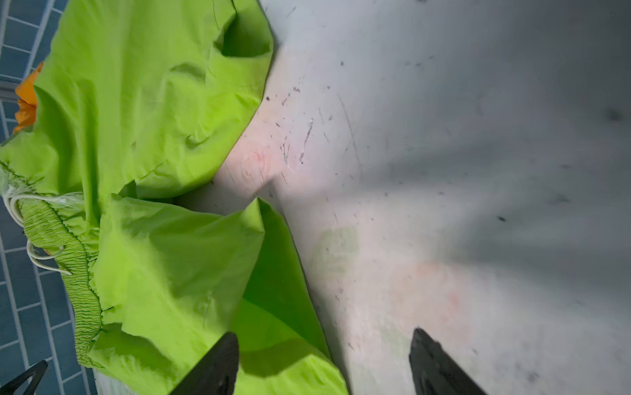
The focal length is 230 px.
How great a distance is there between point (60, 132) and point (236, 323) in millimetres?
445

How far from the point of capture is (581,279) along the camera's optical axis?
3.67 inches

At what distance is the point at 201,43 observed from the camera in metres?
0.22

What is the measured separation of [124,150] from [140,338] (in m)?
0.23

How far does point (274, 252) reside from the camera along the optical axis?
0.18 m

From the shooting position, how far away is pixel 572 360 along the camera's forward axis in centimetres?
9.6

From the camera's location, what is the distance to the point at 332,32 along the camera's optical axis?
0.15 metres

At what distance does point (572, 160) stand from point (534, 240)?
34mm

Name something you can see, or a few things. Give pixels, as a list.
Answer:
- green leg hem [270, 351]

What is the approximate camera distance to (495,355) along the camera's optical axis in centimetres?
11.1

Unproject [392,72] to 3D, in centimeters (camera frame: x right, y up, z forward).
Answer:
(4.3, 6.5, 13.1)

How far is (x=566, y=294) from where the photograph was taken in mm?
96

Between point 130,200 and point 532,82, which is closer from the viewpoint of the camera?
point 532,82

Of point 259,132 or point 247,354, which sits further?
point 259,132

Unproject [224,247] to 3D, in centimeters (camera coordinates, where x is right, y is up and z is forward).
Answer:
(-6.4, -3.4, 16.5)

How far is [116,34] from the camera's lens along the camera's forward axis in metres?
0.29

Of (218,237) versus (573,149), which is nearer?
(573,149)

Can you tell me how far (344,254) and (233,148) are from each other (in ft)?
0.43
